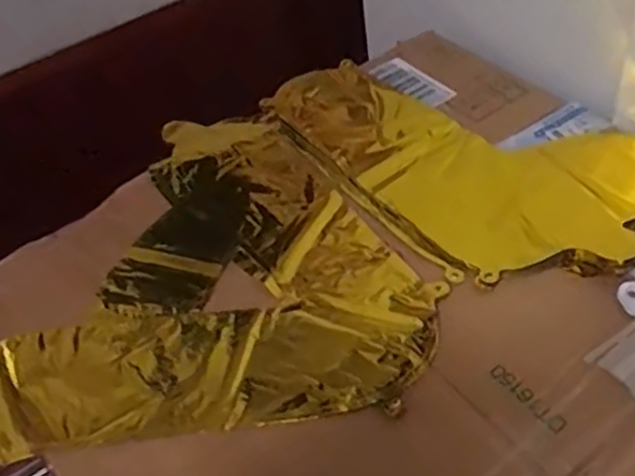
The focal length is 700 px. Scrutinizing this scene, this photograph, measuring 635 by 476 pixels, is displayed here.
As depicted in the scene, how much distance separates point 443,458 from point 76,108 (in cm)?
83.6

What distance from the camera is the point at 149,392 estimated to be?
536mm

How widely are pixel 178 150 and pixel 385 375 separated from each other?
351 millimetres

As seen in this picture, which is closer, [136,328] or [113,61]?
[136,328]

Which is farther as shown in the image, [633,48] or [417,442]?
[633,48]

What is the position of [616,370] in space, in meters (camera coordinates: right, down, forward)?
(0.214, 0.095, 0.489)

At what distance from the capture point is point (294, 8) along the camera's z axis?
114.0cm

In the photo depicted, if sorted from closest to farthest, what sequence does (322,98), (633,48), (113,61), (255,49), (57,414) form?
(57,414) < (633,48) < (322,98) < (113,61) < (255,49)

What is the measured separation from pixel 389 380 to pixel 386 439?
4.6 cm

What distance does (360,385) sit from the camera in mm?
503

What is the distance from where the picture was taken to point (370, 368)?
0.511 metres

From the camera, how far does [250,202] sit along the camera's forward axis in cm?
65.2

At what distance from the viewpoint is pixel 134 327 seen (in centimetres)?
57.6

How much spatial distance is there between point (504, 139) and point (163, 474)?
43.6 centimetres

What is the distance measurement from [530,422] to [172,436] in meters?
0.252

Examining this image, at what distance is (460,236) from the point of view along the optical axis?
22.98 inches

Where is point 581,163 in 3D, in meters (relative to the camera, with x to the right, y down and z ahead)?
(0.250, -0.071, 0.648)

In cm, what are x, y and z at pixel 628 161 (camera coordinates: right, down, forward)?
(29.9, -7.4, 65.7)

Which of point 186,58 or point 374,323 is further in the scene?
point 186,58

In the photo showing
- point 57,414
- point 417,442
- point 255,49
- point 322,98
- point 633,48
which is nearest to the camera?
point 417,442

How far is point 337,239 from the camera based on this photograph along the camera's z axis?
609 mm

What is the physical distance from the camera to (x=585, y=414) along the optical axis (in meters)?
0.471

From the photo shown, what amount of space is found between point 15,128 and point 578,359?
2.851 ft
